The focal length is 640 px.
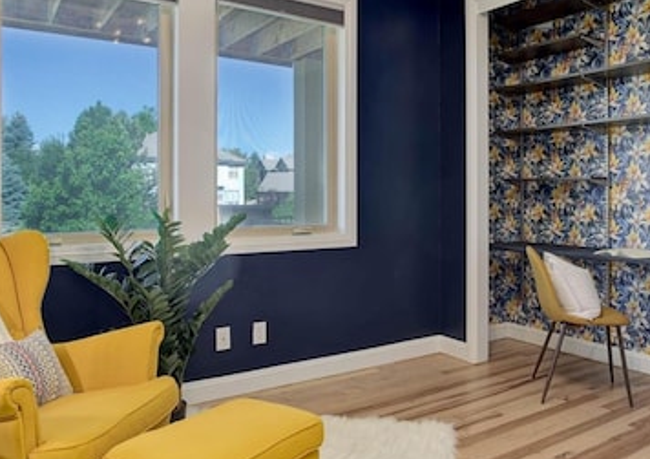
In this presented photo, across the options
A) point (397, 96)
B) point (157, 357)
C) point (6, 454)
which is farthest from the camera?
point (397, 96)

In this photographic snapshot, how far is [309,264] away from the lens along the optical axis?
3942 millimetres

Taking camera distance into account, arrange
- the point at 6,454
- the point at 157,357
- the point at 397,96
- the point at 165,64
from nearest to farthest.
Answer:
1. the point at 6,454
2. the point at 157,357
3. the point at 165,64
4. the point at 397,96

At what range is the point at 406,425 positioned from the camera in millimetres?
3076

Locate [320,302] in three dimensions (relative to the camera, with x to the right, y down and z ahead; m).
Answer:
(-0.02, 0.45, 3.98)

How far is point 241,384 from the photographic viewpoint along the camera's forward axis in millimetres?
3678

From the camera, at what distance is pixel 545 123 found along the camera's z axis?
4515 mm

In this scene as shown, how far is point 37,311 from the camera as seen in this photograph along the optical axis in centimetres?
268

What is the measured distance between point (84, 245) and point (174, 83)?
978 mm

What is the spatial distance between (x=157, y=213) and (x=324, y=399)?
1351 mm

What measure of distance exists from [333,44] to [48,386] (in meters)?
2.67

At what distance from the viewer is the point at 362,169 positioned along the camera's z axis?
413 cm

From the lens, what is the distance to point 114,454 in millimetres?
1869

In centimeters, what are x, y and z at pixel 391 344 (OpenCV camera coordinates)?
(46, 78, 428)

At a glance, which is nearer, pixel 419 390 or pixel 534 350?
pixel 419 390

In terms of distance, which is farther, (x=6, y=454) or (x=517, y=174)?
(x=517, y=174)

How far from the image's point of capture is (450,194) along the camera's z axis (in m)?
4.40

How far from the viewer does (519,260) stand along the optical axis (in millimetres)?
4792

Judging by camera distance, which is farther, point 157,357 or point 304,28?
point 304,28

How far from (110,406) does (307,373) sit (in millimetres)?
1820

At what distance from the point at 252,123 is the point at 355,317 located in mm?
1383

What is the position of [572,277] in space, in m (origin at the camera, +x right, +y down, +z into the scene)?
(1.34, 0.26, 3.34)

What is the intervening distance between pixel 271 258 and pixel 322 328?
0.57m
